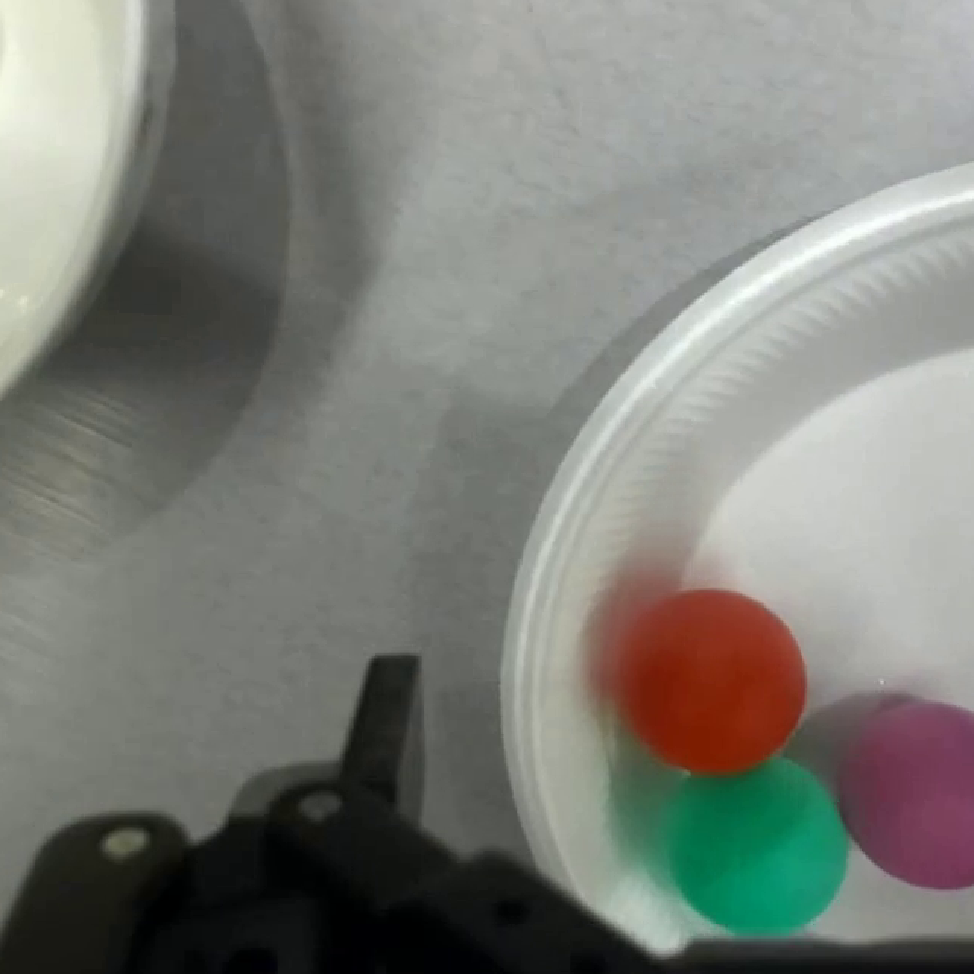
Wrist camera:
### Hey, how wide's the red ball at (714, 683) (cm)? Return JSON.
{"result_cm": 4.1}

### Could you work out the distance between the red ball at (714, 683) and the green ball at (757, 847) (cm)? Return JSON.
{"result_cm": 3.6}

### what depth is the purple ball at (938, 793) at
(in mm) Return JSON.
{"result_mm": 226}

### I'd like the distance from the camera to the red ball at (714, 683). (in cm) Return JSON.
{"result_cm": 22.5}

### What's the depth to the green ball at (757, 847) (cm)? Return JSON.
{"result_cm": 22.8}

